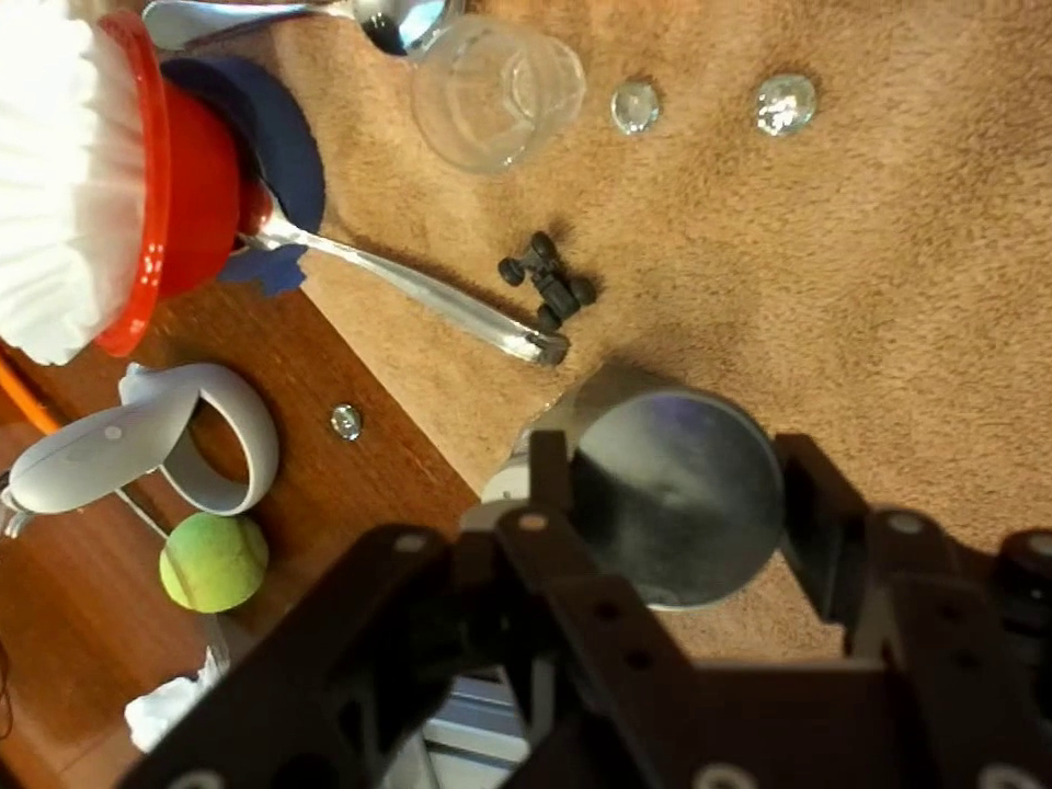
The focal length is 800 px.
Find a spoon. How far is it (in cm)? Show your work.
Pixel: (536, 346)
Edge pixels: (260, 218), (553, 365)
Span in the image = sqrt((553 - 260)**2 + (365 - 218)**2) = 328 px
Actual span ~ 16.0 cm
Distance from the camera = focal length * actual span / span in the image = 800 * 16.0 / 328 = 39.0 cm
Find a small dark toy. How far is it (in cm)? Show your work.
Pixel: (570, 294)
Edge pixels: (525, 251), (573, 315)
Span in the image = sqrt((573 - 525)**2 + (315 - 251)**2) = 80 px
Actual span ~ 3.5 cm
Distance from the camera = focal length * actual span / span in the image = 800 * 3.5 / 80 = 35.0 cm
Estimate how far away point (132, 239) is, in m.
0.332
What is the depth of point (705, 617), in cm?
38.5
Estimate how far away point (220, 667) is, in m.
0.590
